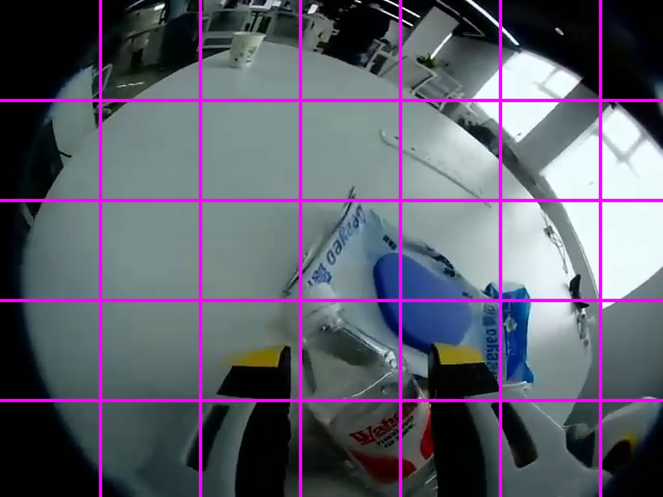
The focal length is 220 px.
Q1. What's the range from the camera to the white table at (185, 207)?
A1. 132 millimetres

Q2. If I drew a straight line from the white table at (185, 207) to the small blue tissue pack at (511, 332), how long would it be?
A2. 363 millimetres

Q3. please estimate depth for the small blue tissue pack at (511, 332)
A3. 208 millimetres

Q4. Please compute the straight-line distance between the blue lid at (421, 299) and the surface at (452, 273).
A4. 66 millimetres

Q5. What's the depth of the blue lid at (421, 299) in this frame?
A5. 173 millimetres

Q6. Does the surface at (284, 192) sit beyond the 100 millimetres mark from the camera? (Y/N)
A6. Y

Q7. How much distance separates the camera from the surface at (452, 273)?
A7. 214 millimetres

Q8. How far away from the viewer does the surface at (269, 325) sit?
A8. 126 millimetres

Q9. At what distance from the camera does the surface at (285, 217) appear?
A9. 169 millimetres

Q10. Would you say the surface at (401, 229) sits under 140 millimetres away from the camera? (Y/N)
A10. N

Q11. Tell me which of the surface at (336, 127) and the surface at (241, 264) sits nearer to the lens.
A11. the surface at (241, 264)

